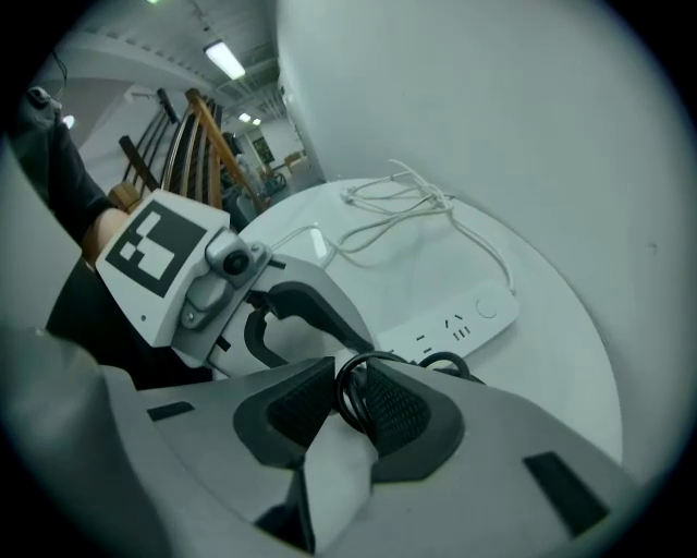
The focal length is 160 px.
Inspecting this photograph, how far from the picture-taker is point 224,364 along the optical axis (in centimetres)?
8.3

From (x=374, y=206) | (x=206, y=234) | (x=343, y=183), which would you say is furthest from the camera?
(x=343, y=183)

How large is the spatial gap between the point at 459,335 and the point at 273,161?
16.981ft

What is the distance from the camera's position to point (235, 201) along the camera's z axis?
155.9 centimetres

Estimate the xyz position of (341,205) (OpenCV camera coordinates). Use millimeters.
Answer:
(-18, -179, 393)

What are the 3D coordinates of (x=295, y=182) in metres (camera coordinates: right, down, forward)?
(-1.112, -1.981, 3.088)

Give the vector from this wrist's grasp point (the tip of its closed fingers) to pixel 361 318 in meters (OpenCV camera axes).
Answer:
(0.017, -0.020, 0.020)

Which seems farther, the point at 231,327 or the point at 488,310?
the point at 488,310

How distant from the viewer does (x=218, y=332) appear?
0.09 m

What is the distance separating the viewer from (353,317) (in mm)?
124

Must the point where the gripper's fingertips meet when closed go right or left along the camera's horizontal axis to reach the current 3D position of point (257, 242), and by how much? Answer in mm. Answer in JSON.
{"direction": "left", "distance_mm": 63}

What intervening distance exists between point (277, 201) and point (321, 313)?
3333mm

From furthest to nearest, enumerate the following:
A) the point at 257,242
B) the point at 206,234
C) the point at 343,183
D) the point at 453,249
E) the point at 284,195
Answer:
1. the point at 284,195
2. the point at 343,183
3. the point at 453,249
4. the point at 257,242
5. the point at 206,234

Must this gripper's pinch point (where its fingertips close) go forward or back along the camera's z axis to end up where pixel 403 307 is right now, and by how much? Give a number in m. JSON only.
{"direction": "forward", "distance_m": 0.081}

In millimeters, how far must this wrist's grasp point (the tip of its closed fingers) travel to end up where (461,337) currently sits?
108

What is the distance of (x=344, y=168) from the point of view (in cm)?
111.4

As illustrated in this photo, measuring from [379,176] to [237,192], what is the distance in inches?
74.40

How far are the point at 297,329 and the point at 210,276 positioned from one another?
5.39 inches

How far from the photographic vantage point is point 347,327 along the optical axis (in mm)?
120

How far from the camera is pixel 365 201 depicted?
0.35 meters

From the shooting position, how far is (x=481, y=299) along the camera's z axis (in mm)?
136

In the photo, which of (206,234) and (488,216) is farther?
(488,216)

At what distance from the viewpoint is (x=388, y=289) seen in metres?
0.21

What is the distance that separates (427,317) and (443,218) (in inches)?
8.24

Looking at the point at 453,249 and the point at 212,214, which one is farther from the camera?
the point at 453,249

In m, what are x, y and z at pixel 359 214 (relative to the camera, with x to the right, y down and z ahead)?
(0.025, -0.136, 0.343)

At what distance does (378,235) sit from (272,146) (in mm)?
4904
